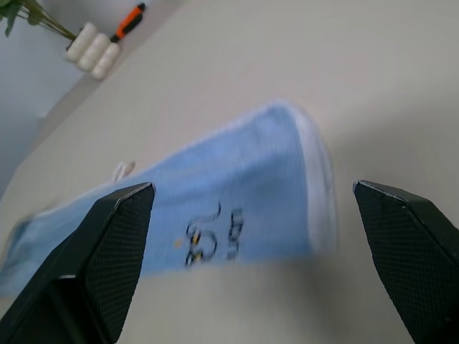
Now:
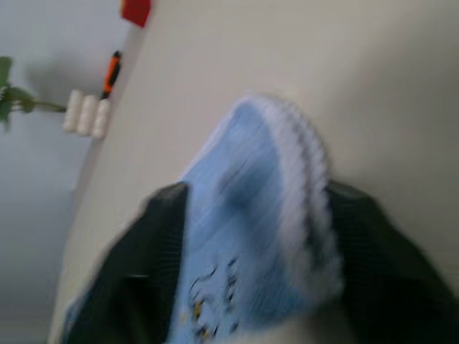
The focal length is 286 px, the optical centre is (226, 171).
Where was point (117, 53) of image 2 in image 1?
[141, 5]
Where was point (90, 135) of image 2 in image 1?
[89, 72]
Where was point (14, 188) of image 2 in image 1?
out of view
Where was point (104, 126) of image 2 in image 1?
[106, 69]
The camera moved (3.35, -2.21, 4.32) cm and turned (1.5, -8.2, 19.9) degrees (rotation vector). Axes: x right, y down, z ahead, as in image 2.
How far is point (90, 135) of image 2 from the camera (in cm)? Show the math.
Same point in image 1: (89, 72)
Lens distortion: small
With the camera's turn undone = (89, 72) rotated by (-1.5, 8.2, -19.9) degrees = (114, 128)
Shift in x = 114 − 90 = 24 px
Pixels from centre = 114 − 226 = -112 px
Depth = (focal length × move right − pixels from centre × move ahead) / shift = (286 × 3.35 − (-112) × 4.32) / 24 = (958.1 − (-483.84)) / 24 = 1441.94 / 24 = 60.1 cm
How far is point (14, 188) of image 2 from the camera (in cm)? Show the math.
Same point in image 1: out of view, so can't triangulate
Depth ≈ 83.0 cm
